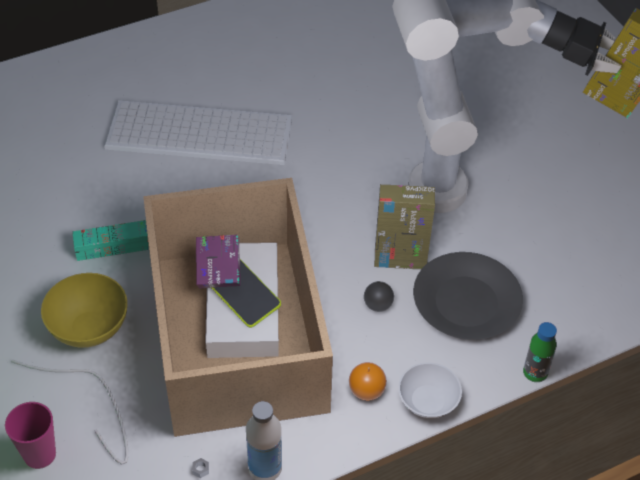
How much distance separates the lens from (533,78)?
2.469 meters

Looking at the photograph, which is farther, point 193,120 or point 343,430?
point 193,120

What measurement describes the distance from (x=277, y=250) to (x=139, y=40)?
25.98 inches

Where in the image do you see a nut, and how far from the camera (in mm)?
(200,463), 1872 mm

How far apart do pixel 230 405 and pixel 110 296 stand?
1.108 ft

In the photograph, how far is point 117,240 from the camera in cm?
211.9

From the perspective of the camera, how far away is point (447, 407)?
1.940 metres

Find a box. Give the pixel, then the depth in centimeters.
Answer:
(111, 240), 211.8 centimeters

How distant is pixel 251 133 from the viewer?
2.333 m

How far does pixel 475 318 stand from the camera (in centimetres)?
206.6

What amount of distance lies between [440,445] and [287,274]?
2.617ft

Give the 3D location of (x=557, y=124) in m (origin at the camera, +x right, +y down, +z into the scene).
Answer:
(0.484, -0.235, 2.383)

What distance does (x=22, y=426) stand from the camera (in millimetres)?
1855

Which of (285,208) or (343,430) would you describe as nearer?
(343,430)

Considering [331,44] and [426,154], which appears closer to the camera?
[426,154]

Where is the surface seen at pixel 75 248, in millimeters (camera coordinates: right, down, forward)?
(-441, 15, 2110)

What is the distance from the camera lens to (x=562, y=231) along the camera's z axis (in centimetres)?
220.2

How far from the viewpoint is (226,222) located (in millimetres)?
2090

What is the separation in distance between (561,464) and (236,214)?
108.7cm
